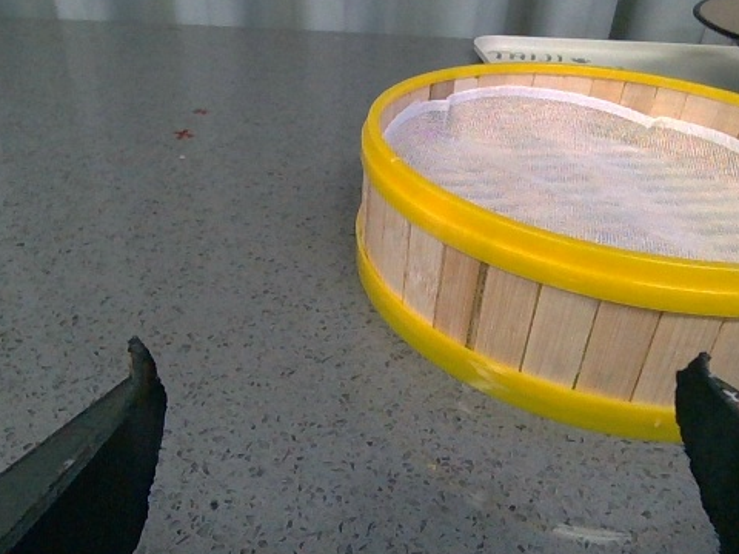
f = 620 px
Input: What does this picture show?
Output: A round wooden steamer basket with yellow rims and a white mesh cloth inside sits on a speckled grey surface, with two black gripper fingers at the edges.
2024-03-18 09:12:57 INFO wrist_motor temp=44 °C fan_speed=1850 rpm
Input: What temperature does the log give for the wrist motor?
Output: The log gives the wrist motor temperature as 44 °C.
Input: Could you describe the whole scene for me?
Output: A speckled grey surface fills most of the view, with a round, yellow-rimmed wooden basket lined with white cloth on the right. Behind it is a pale tray, and part of a dark round-edged object shows in the top right corner. Two black gripper fingers reach in from the lower left and right, and there are small red marks on the surface toward the back.
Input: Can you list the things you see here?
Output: Round steamer basket, cloth liner, speckled grey surface, pale tray, black gripper fingers
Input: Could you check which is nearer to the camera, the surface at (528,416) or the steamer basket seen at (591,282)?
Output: steamer basket seen at (591,282)
